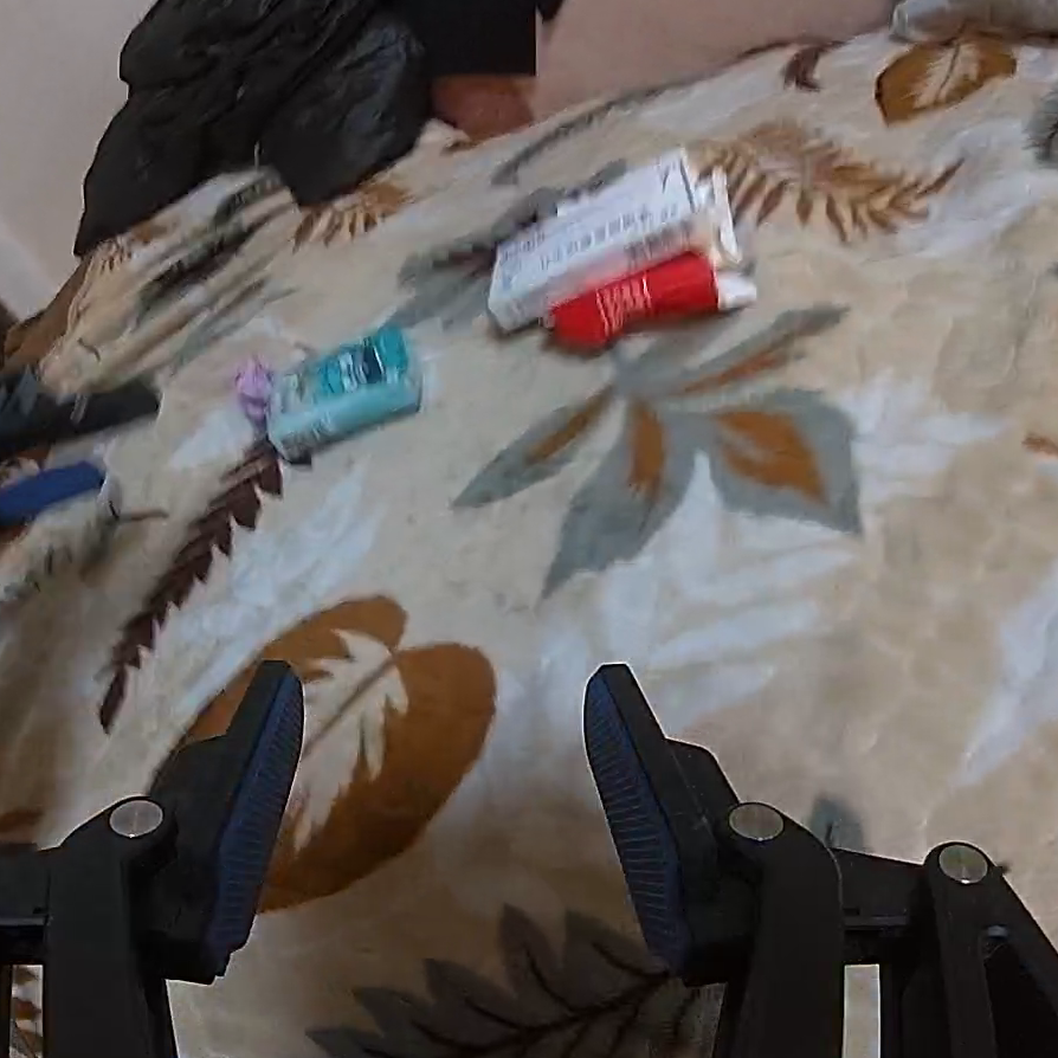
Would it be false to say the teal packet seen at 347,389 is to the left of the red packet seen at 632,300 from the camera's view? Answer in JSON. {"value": "no"}
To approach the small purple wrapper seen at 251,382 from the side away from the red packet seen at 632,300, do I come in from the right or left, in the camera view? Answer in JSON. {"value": "left"}
